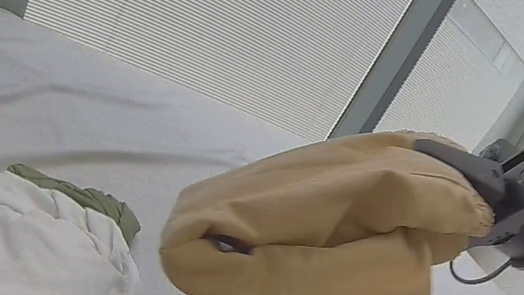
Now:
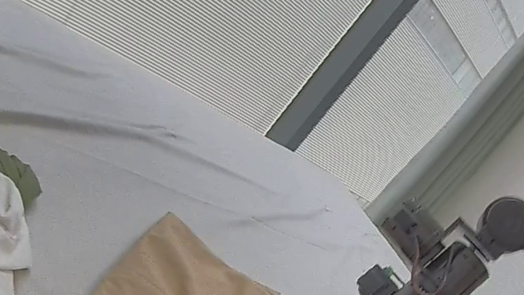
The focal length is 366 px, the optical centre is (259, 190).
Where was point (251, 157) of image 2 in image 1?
hidden
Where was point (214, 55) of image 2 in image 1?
[265, 74]
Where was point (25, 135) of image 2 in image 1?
[110, 173]
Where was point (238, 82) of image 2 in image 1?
[290, 98]
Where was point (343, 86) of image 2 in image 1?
[394, 90]
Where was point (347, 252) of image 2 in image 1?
hidden
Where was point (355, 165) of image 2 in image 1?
hidden
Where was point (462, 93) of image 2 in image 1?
[512, 82]
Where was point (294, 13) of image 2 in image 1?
[338, 22]
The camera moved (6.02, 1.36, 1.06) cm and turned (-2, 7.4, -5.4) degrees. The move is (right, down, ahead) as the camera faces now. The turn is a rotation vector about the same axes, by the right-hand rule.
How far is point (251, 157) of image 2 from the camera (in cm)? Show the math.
Same point in image 1: hidden, so can't triangulate
Estimated depth ≈ 109.8 cm
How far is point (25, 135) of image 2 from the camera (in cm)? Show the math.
Same point in image 1: (110, 173)
Lens distortion: too large to triangulate
Estimated depth ≈ 48.0 cm
